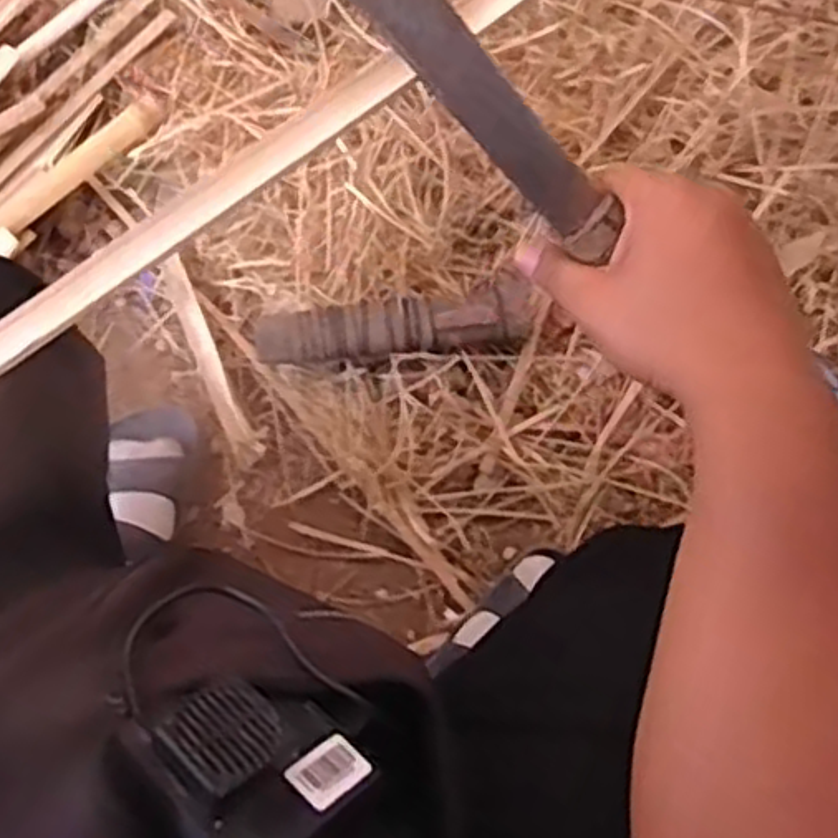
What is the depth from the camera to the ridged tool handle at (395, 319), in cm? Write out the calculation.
Edges: (258, 357), (540, 305)
Real size across the line of sight ~ 24.9 cm
Size in pixels = sqrt((540 - 258)**2 + (357 - 305)**2) = 287 px
Focal length ~ 990 px
Distance from the camera = focal length * real size / size in pixels = 990 * 24.9 / 287 = 85.9 cm
